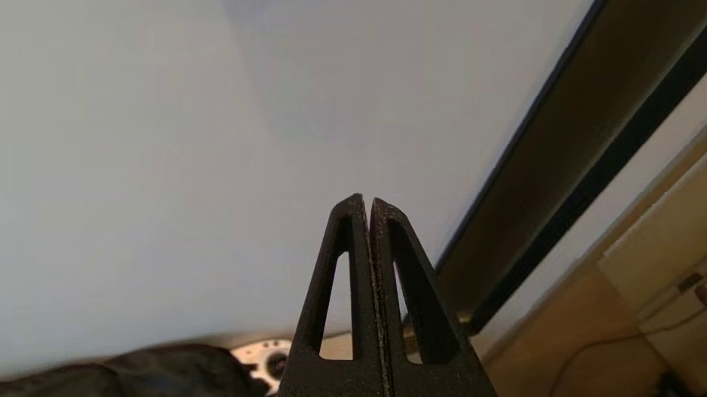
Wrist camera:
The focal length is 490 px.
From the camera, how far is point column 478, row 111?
Its depth is about 61.2cm.
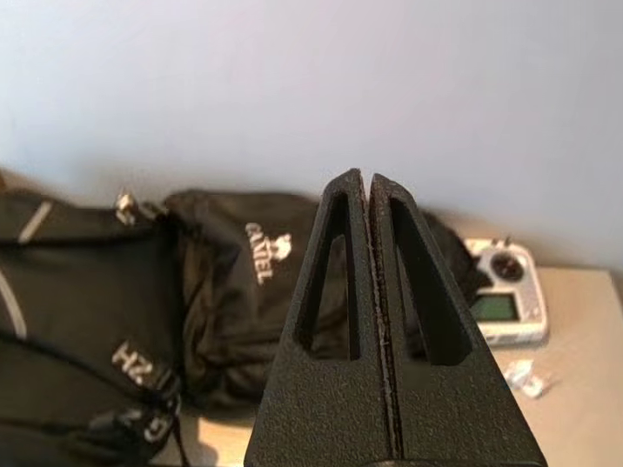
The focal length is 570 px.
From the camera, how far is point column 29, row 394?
Its depth is about 53.8cm.
